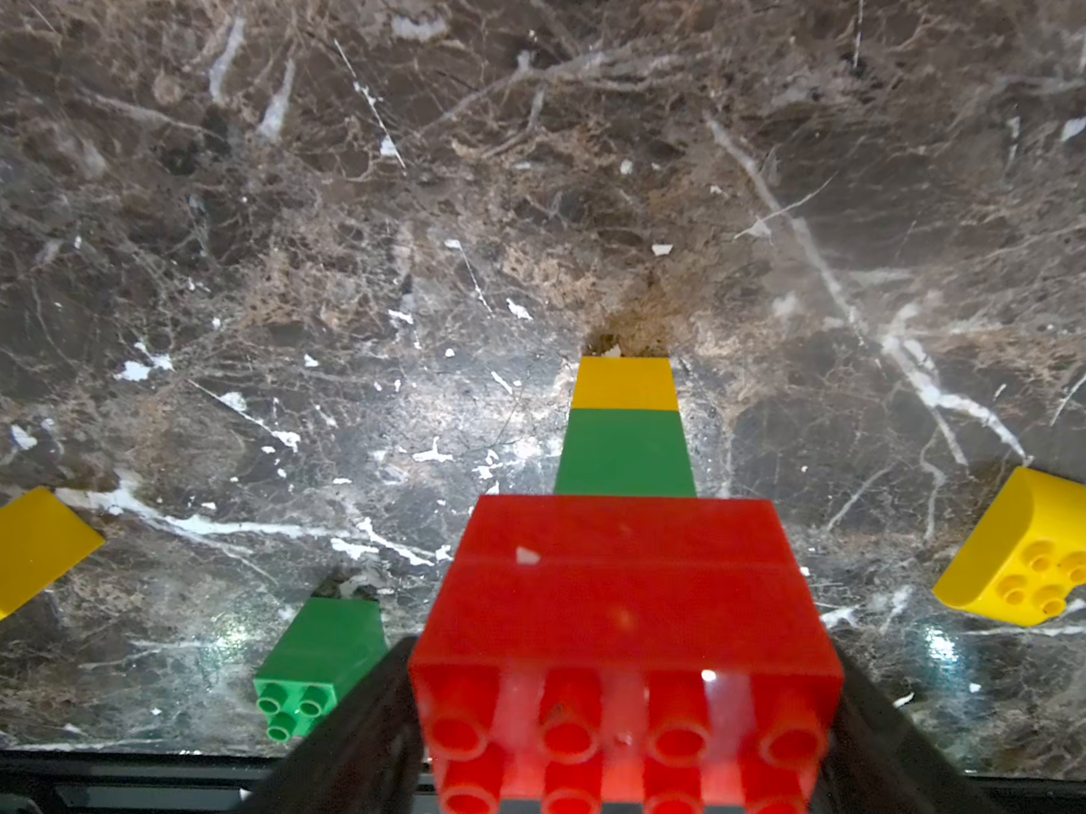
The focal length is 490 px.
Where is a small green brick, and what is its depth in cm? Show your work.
Location: (623, 446)
Edge pixels: (562, 451), (687, 454)
Span in pixels = sqrt((687 - 562)**2 + (454 - 451)**2) = 125 px
True span ~ 3.2 cm
Distance = focal length * true span / span in pixels = 490 * 3.2 / 125 = 12.5 cm
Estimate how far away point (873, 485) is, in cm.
19.5
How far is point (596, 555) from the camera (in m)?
0.087
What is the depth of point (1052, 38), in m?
0.137
